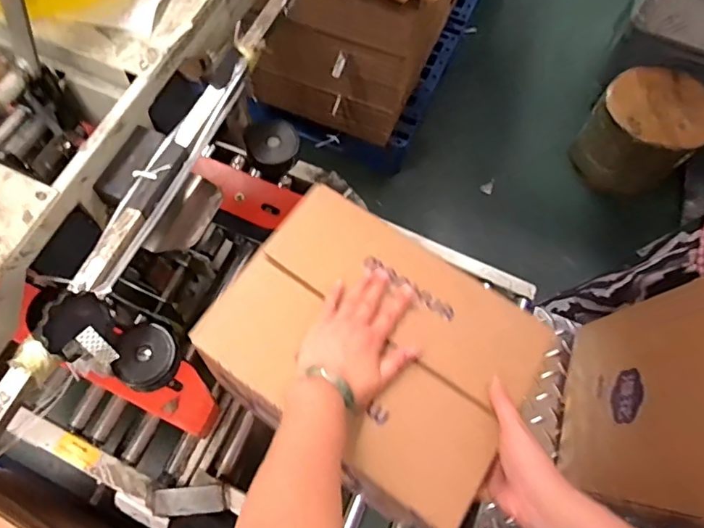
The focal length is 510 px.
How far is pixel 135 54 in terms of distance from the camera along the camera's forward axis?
55.8 cm

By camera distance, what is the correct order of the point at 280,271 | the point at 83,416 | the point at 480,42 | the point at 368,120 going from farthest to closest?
1. the point at 480,42
2. the point at 368,120
3. the point at 83,416
4. the point at 280,271

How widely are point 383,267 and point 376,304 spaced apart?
60mm

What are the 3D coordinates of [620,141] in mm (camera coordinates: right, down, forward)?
(783, -365, 1616)

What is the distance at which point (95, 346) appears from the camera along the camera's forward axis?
0.460m

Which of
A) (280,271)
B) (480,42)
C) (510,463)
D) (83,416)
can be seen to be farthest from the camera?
(480,42)

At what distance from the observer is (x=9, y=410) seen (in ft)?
1.469

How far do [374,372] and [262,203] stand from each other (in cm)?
47.0

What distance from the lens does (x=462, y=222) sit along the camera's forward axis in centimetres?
174.9

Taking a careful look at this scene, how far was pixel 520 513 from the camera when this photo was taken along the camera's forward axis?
519 millimetres

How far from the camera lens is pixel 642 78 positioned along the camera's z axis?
162.6 centimetres

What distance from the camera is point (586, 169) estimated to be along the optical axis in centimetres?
177.5

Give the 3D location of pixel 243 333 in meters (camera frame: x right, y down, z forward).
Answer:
(-0.130, 0.081, 0.588)

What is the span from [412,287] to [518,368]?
0.148 meters

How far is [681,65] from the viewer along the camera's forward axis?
1.657m

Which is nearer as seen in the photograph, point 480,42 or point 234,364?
point 234,364

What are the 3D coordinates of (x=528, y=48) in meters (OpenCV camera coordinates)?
(0.631, -0.788, 1.932)

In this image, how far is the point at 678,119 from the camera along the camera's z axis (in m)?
1.596

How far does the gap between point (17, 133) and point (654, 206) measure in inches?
68.51

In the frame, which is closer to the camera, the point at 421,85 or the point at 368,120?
the point at 368,120

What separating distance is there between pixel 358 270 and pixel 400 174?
1148 mm

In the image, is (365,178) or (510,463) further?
(365,178)

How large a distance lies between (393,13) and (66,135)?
0.795 m
